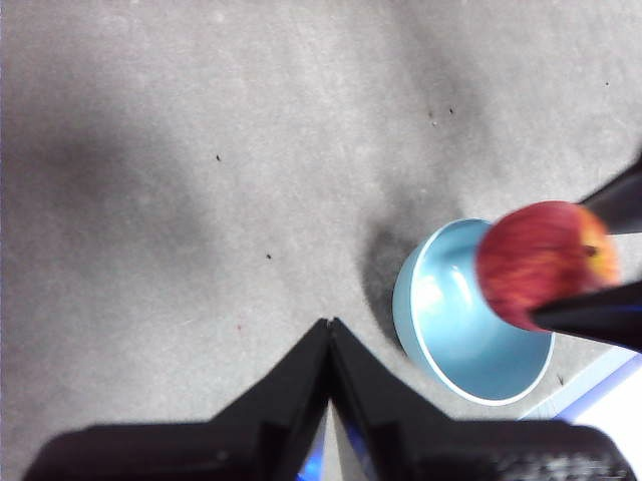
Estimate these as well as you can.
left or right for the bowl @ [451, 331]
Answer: Right.
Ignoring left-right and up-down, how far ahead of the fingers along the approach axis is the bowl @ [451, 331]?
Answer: 7.6 inches.
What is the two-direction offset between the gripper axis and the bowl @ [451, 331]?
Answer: 3.6 inches to the right, 4.5 inches down.
